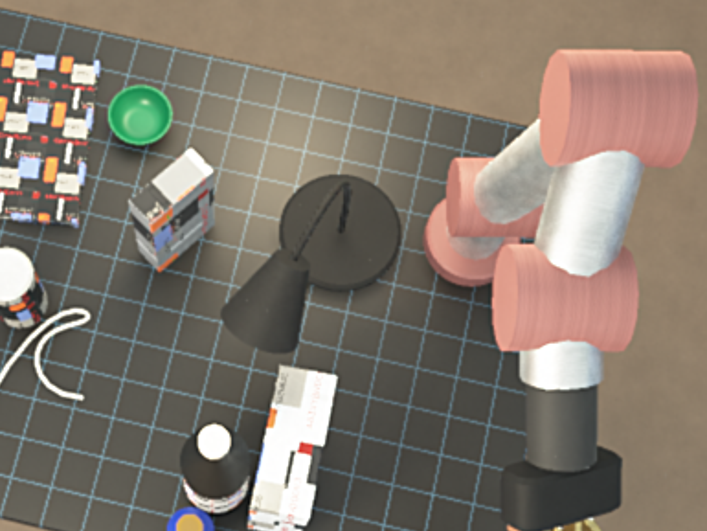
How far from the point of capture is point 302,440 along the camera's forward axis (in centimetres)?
123.5

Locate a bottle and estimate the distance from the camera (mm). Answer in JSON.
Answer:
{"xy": [215, 469], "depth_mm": 1180}

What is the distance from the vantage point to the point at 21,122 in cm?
152.2

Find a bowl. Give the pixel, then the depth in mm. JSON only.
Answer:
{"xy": [140, 114], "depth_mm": 1551}

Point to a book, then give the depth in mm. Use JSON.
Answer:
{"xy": [28, 138], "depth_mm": 1516}

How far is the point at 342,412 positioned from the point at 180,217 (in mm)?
314

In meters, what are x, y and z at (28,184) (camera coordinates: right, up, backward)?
(-0.420, 0.106, -1.495)

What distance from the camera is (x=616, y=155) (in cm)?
95.5

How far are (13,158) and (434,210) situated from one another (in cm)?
54.8

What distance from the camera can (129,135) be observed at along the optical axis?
153.9 cm

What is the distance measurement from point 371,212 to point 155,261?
286 millimetres

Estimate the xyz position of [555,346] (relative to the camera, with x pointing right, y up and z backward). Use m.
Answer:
(0.168, -0.068, -0.990)

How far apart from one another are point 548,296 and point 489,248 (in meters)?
0.502

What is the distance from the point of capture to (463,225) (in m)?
1.365

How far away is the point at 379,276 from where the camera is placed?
1.501 m

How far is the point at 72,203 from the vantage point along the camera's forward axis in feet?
4.898

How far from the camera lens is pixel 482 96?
234.4cm
